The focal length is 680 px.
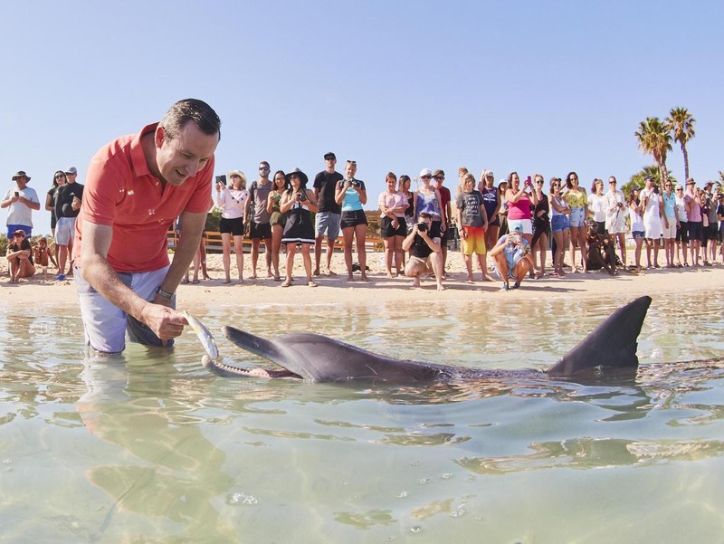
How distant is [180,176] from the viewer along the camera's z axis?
3.94m

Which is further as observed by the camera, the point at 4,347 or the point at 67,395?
the point at 4,347

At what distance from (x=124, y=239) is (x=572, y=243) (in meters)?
11.5

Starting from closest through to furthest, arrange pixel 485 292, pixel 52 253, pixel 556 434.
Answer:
pixel 556 434 → pixel 485 292 → pixel 52 253

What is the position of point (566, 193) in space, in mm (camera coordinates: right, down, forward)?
(4106, -1584, 13773)

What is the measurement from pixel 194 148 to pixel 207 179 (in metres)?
0.89

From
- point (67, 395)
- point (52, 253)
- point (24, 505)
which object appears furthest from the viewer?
point (52, 253)

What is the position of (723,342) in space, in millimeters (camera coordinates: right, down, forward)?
(3076, 601, 5824)

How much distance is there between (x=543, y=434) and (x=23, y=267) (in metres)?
11.8

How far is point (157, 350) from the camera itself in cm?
519

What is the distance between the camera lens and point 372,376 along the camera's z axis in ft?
12.4

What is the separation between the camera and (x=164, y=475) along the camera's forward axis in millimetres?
2412

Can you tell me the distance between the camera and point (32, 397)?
357 cm

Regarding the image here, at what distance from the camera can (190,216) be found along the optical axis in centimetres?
472

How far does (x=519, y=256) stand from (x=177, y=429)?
9197 mm

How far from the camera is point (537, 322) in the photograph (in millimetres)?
7539

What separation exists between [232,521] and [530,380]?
2.32m

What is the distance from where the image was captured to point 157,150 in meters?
3.97

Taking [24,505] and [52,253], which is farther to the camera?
[52,253]

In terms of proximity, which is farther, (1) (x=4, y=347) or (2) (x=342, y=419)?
(1) (x=4, y=347)

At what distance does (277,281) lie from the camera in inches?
468

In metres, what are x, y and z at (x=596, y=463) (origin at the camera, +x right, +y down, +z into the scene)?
(0.84, 0.69, 2.45)

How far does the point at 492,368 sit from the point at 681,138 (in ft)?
147
